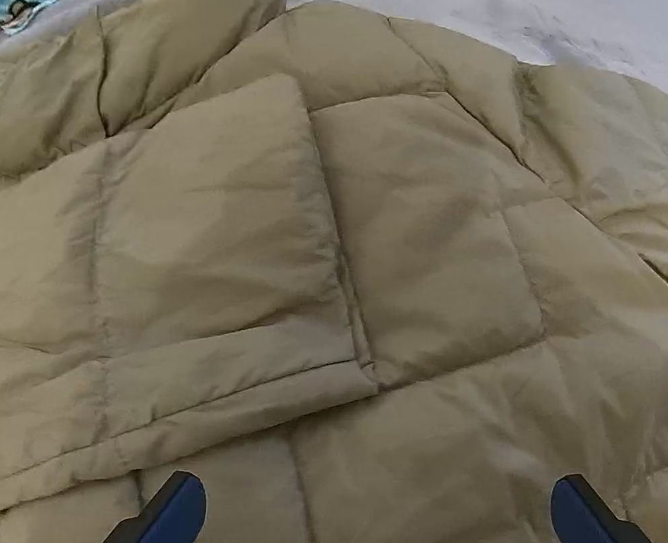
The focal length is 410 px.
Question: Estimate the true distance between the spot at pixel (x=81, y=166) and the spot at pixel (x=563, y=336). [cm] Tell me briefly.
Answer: Estimated: 22.8 cm.

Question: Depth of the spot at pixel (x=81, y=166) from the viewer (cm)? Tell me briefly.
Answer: The camera is 16.9 cm from the spot at pixel (x=81, y=166).

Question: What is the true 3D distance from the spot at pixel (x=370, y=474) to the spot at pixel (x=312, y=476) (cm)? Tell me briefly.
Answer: approx 2.0 cm

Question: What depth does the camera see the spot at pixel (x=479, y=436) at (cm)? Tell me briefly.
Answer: 13.8 cm or so.

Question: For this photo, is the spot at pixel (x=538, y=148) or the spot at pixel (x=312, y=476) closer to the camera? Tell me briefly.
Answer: The spot at pixel (x=312, y=476) is closer to the camera.

